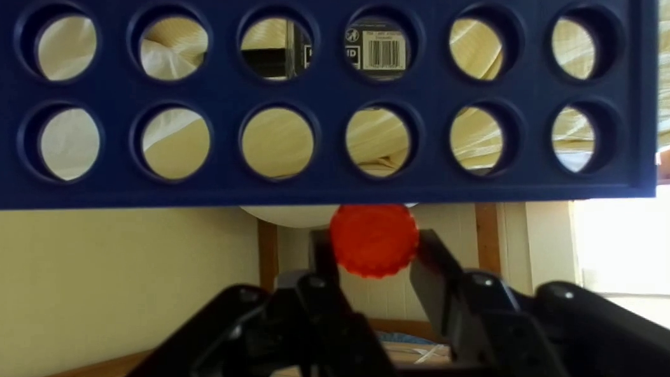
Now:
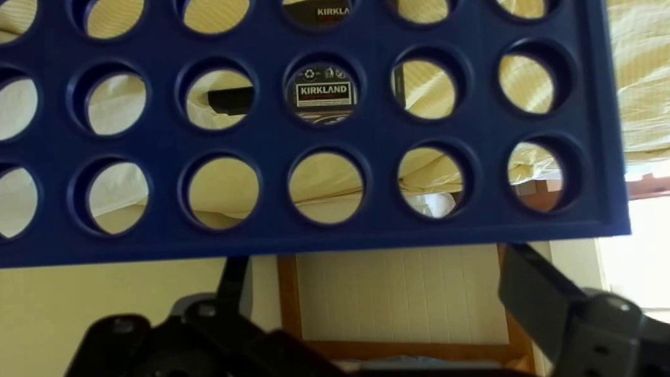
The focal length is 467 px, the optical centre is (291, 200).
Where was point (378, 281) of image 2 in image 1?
hidden
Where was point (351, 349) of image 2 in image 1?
hidden
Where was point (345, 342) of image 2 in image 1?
hidden
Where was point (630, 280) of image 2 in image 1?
[601, 265]
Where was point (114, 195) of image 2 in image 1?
hidden
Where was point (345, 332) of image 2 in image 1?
hidden
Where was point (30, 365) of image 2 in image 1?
[5, 328]
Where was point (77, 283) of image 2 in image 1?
[55, 248]
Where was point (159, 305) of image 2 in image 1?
[138, 273]
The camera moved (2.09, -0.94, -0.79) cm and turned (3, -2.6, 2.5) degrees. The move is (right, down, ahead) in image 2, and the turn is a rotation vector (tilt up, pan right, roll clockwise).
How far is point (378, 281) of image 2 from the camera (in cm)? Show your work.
In image 1: hidden, so can't triangulate
Estimated depth ≈ 194.4 cm
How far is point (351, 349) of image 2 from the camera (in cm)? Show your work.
In image 1: hidden, so can't triangulate
Estimated depth ≈ 197.6 cm
